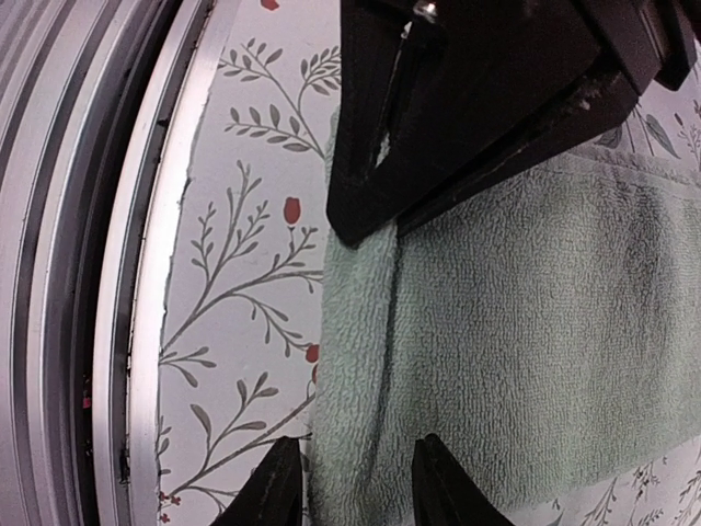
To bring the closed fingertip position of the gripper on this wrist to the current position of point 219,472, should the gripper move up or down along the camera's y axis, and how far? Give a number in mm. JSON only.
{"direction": "down", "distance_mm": 19}

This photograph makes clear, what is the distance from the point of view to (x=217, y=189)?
114 millimetres

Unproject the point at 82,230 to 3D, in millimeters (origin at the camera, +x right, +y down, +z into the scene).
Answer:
(-104, -11, 118)

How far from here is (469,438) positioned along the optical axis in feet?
0.34

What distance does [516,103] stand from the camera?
0.06 metres

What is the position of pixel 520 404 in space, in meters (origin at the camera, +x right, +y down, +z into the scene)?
(0.056, 0.048, 0.108)

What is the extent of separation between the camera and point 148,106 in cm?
12.6

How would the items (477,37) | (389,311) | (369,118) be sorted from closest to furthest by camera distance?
(477,37)
(369,118)
(389,311)

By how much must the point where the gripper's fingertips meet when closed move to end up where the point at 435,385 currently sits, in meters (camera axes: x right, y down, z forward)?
(0.024, -0.015, 0.013)

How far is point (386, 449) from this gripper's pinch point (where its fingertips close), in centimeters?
1.2

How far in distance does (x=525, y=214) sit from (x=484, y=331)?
0.04m

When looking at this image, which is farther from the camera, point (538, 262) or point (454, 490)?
point (538, 262)

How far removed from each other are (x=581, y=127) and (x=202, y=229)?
10.9cm

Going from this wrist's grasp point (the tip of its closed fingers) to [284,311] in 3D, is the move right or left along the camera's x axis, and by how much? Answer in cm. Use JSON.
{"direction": "left", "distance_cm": 2.2}

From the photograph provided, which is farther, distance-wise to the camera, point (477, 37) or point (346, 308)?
point (346, 308)

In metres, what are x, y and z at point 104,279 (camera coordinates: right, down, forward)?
(-0.096, 0.008, 0.123)

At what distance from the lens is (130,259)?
12.4 cm

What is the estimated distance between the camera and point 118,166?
0.13 meters

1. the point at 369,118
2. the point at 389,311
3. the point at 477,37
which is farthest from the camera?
the point at 389,311

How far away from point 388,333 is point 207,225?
0.215 feet

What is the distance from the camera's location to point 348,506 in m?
0.09

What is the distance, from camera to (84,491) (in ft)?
0.37

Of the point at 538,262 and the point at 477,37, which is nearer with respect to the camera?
the point at 477,37

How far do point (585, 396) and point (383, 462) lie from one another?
3.05 inches

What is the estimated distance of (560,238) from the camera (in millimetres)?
117

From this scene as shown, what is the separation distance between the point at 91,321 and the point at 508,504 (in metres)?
0.17

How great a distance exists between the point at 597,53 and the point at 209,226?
111 mm
